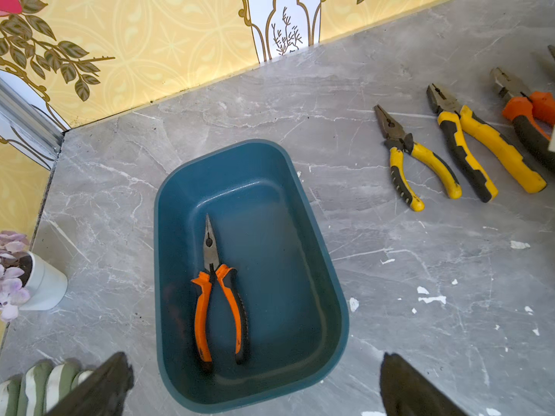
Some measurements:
Give the horizontal offset in the image from the fingertips to the yellow-handled pliers at x=459, y=120. Right 25.3 cm
I'd like to know the vertical offset, gripper frame, from my fingers' line to the yellow-handled pliers at x=459, y=120. Up 5.1 cm
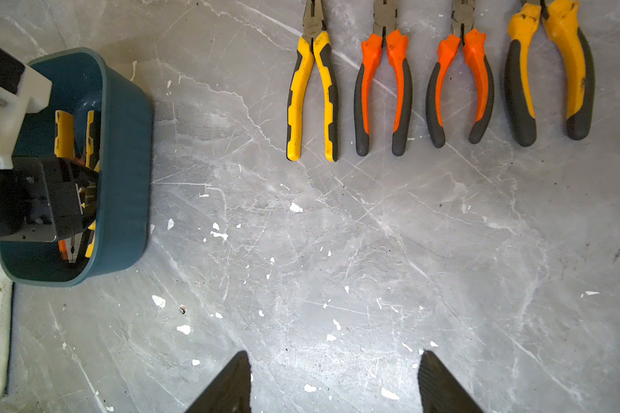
Give the horizontal offset in the image from the fingertips to the orange-handled pliers at x=381, y=32. Right 4.7 cm
I'd like to know the vertical offset, gripper frame, from my fingers' line to the orange-handled pliers at x=381, y=32. Up 12.4 cm
